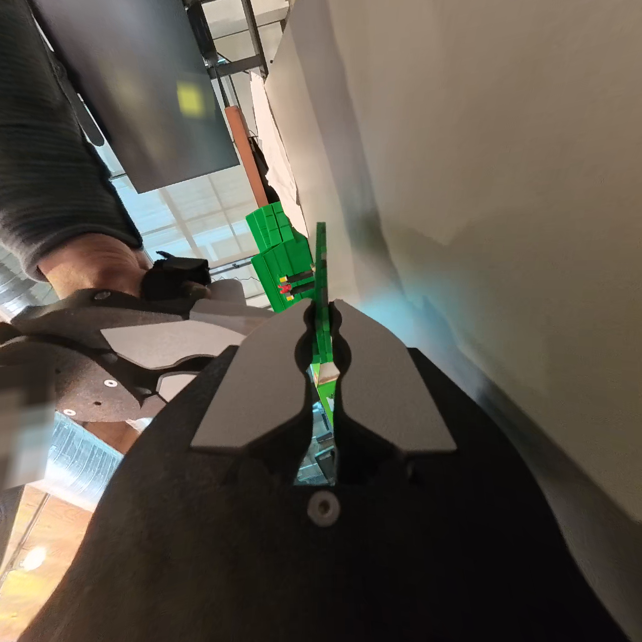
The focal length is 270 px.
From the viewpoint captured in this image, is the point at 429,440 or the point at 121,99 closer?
the point at 429,440

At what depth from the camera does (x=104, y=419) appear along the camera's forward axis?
6.46 inches

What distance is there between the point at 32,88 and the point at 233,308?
16.8cm

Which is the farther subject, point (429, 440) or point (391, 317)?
point (391, 317)

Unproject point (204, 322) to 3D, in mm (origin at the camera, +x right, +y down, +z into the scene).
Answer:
(-54, 1, 125)

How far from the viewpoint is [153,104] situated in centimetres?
214.3

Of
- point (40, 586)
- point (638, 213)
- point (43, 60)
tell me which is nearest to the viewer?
point (638, 213)

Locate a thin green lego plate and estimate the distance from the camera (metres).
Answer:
[322, 278], 0.141 metres

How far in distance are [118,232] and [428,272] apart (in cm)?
19.8

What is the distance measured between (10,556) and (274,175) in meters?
3.334

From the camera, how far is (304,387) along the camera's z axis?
7.9cm

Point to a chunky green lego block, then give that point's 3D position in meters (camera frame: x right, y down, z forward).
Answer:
(278,257), at (-0.094, -0.139, 0.586)

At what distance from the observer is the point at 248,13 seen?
2.011 m

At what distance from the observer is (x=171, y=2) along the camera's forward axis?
186.2 cm

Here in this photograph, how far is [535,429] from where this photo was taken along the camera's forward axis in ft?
0.214

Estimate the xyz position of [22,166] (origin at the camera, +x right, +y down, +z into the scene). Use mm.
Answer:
(-165, -85, 149)

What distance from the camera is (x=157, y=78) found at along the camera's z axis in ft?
6.777

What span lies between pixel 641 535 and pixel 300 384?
0.240 feet

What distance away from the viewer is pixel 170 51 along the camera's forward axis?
199.6 centimetres
